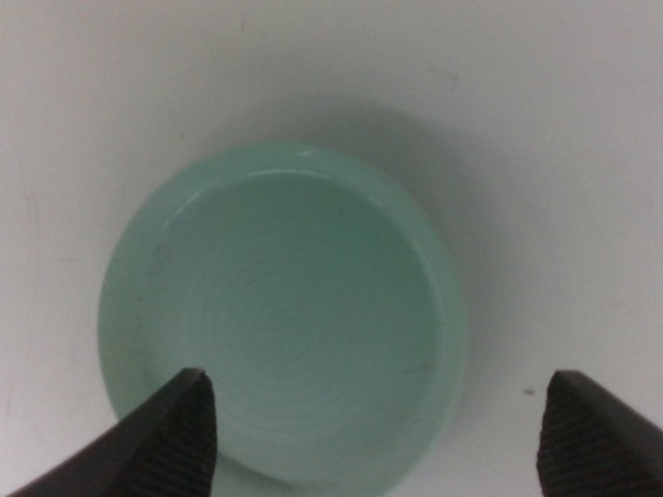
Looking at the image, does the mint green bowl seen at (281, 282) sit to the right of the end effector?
No.
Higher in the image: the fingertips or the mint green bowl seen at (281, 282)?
The mint green bowl seen at (281, 282).
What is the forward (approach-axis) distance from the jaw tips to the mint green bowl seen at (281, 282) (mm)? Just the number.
176
